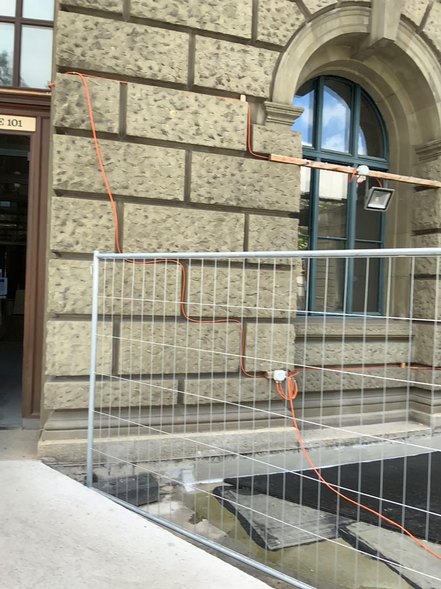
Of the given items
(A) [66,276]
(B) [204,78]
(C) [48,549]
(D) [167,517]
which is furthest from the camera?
(B) [204,78]

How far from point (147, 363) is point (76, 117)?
84.3 inches

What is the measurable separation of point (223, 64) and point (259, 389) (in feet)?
9.79

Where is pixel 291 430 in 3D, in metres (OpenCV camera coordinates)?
(0.66, 1.30, 4.64)

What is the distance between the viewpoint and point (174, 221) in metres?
4.32

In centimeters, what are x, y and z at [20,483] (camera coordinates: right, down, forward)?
(-143, 135, 349)

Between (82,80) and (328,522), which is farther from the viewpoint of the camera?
(82,80)

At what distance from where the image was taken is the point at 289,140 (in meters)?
4.69

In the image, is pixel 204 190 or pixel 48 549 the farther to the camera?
pixel 204 190

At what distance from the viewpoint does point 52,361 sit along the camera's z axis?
4031 millimetres

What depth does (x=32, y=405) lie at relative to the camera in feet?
14.5

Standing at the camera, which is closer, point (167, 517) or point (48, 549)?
point (48, 549)

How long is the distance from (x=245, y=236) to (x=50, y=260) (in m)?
1.72

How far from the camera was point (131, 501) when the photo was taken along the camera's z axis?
383 centimetres

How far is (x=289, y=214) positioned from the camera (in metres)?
4.68

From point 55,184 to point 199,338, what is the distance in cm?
178

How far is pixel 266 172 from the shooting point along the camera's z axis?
4.58 meters

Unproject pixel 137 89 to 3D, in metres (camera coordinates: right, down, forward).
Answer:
(-0.72, -1.74, 4.20)

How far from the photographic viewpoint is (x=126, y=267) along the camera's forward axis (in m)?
4.16

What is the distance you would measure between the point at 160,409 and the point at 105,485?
0.75 metres

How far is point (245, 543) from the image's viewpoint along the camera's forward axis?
3.38 m

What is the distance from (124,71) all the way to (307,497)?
12.8 ft

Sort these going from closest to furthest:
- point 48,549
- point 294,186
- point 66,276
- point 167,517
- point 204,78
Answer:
point 48,549
point 167,517
point 66,276
point 204,78
point 294,186
